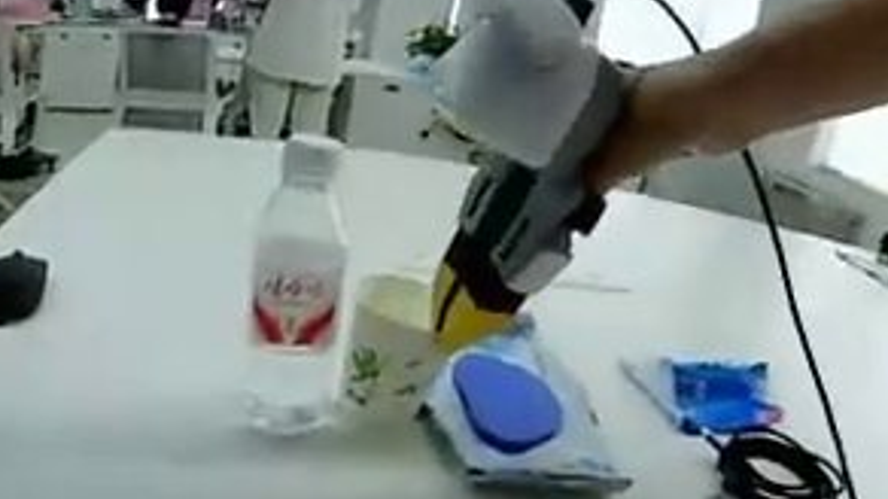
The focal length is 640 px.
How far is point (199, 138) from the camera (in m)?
1.105
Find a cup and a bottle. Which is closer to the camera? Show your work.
Cup: at (393, 357), depth ≈ 38.0 cm
Bottle: at (299, 235), depth ≈ 33.3 cm
Compare the depths: 33.3 < 38.0
Closer: bottle
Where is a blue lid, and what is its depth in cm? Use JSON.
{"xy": [515, 415], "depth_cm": 43.8}
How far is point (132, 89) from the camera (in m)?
2.503
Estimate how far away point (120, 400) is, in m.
0.383
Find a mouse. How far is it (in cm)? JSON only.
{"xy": [10, 293], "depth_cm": 42.9}
